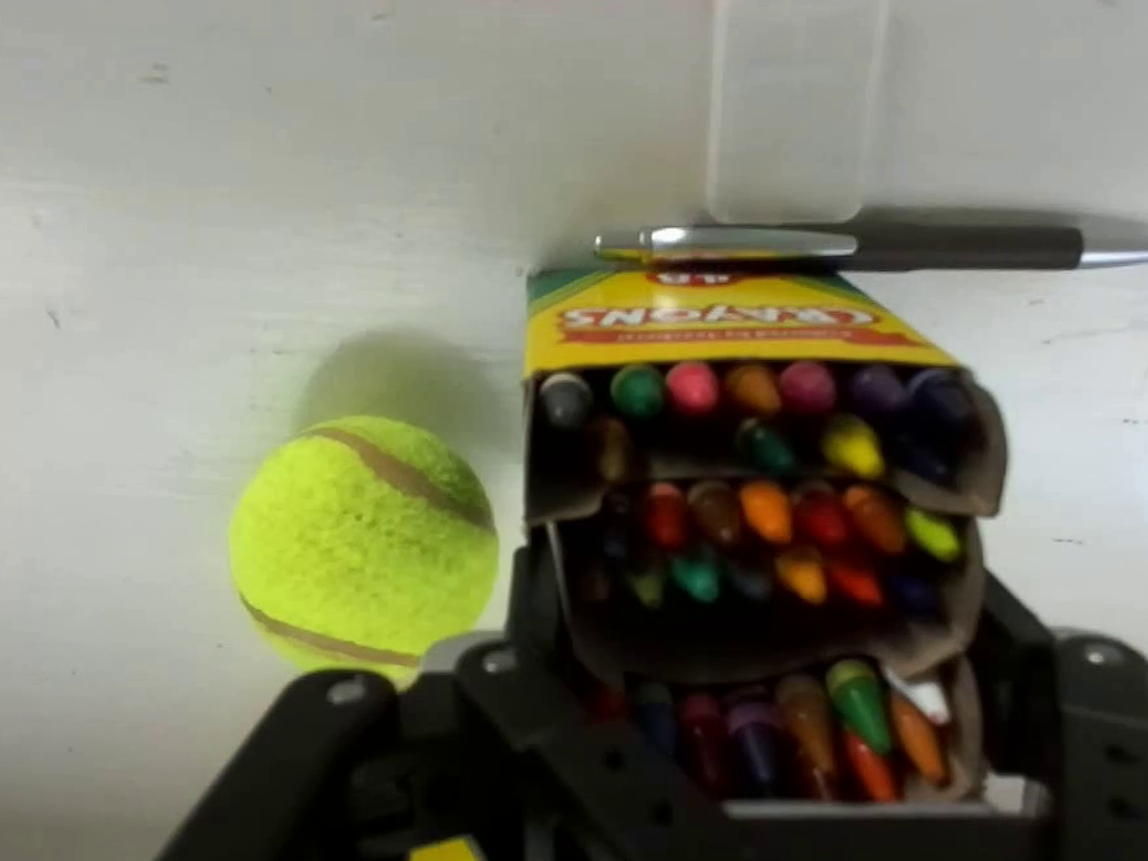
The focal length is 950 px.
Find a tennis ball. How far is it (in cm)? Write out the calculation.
Pixel: (365, 548)
Opposite edges: (262, 632), (465, 461)
Size in the image = sqrt((465 - 262)**2 + (632 - 461)**2) = 265 px
Real size ~ 5.9 cm
Depth = focal length * real size / size in the image = 950 * 5.9 / 265 = 21.2 cm
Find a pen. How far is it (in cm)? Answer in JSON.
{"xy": [964, 248], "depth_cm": 21.7}
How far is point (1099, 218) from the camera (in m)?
0.220
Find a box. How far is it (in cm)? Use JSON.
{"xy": [730, 313], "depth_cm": 18.2}
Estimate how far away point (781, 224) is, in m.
0.220
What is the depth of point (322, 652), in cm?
20.9
